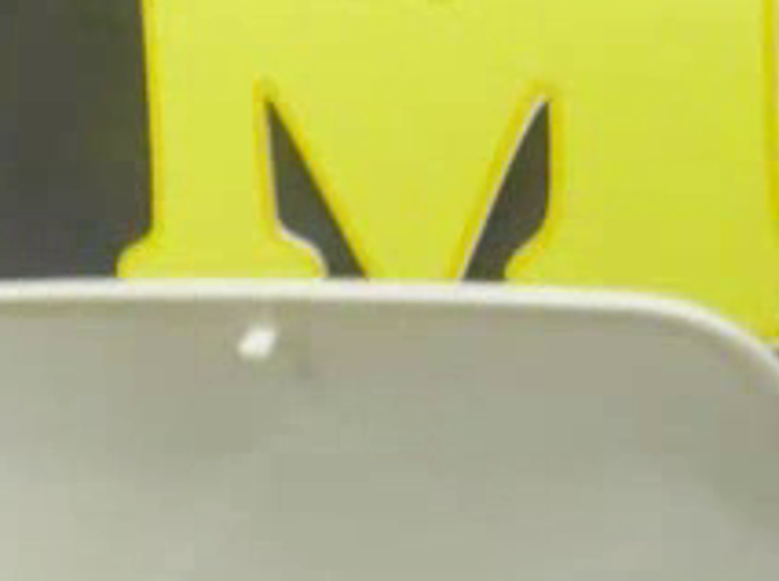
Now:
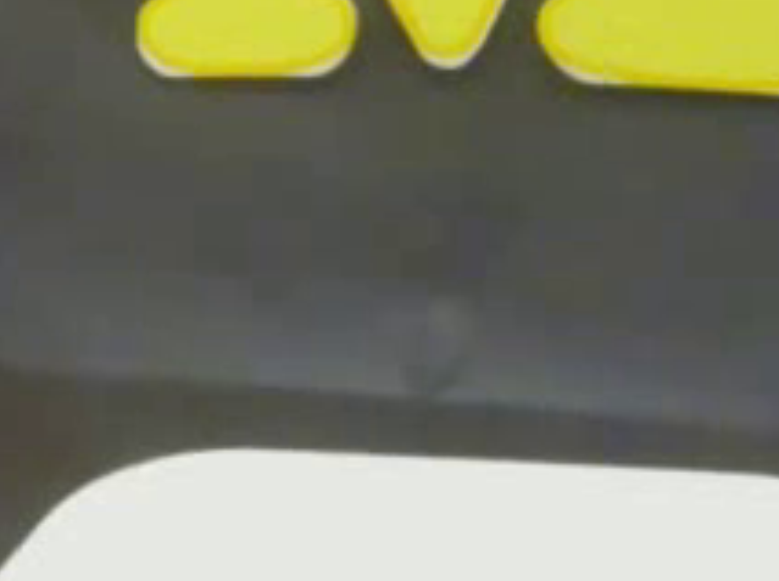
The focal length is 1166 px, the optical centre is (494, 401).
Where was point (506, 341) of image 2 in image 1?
hidden
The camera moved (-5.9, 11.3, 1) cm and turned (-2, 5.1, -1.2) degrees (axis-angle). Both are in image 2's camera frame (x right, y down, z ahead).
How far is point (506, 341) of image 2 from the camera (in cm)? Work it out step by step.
Same point in image 1: hidden, so can't triangulate
Depth ~ 56.2 cm
